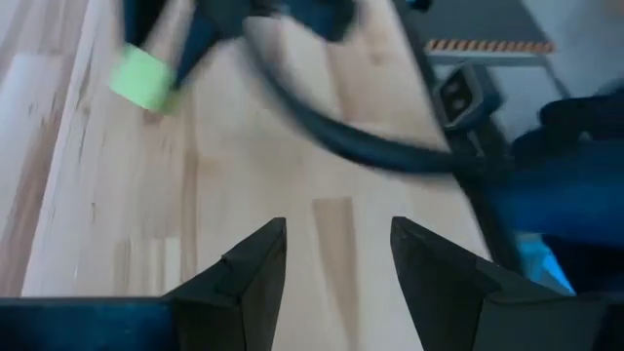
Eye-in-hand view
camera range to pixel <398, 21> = 35.8 centimetres.
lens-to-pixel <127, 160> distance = 23.3 centimetres.
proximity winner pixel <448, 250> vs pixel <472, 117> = Pixel <448, 250>.
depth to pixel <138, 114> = 25.1 centimetres.
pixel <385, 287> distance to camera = 22.2 centimetres.
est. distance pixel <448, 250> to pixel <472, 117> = 21.8 centimetres.
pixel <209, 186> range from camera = 23.4 centimetres.
